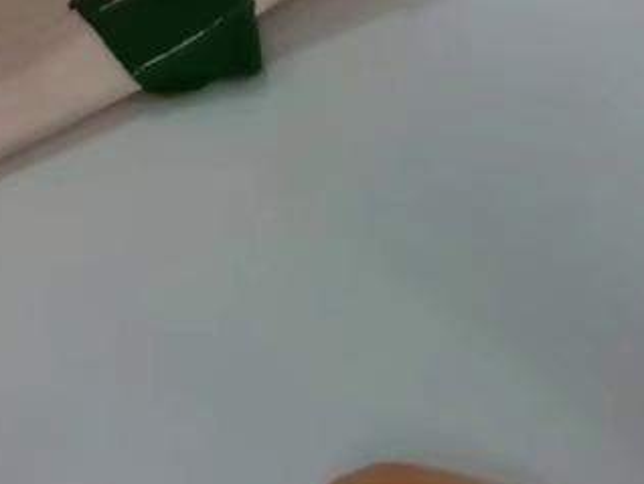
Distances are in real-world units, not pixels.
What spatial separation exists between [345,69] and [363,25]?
0.055 ft

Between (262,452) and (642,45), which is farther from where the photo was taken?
(642,45)

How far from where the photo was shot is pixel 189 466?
0.800ft

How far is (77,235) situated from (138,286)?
0.065 feet

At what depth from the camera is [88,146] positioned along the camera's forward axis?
291mm

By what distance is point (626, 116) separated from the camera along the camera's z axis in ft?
1.03

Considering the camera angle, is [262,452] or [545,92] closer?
[262,452]

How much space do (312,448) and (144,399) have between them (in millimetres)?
36

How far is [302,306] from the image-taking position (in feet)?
0.88

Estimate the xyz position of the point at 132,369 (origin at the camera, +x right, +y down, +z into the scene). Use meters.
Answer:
(-0.040, 0.027, 0.255)

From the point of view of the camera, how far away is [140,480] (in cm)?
24.1

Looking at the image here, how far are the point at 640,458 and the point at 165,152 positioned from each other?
0.416 ft

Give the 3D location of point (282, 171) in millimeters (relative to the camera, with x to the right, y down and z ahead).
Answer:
(-9, -17, 293)

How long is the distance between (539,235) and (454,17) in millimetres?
71

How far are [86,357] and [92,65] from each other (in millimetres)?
77

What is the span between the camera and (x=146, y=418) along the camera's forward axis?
0.25 metres

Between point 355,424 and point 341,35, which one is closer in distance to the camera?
point 355,424

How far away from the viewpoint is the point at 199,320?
0.26 metres

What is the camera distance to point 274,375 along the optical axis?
10.17 inches

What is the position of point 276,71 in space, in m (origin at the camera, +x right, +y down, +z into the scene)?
(-0.012, -0.043, 0.312)

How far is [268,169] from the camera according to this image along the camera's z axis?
11.53 inches
